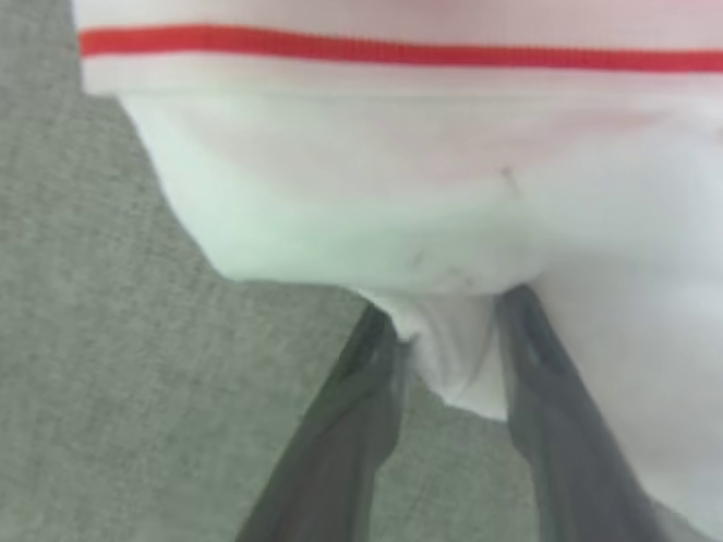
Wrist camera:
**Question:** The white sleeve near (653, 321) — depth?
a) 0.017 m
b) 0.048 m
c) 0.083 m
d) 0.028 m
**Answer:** c

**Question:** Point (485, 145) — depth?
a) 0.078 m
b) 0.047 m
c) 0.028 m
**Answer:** a

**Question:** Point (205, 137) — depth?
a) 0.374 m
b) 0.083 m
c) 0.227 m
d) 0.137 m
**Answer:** b

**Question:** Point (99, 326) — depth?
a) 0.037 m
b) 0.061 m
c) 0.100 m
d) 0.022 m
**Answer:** c

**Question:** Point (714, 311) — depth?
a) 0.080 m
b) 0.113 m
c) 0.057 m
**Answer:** a

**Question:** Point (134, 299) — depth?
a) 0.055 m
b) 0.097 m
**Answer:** b

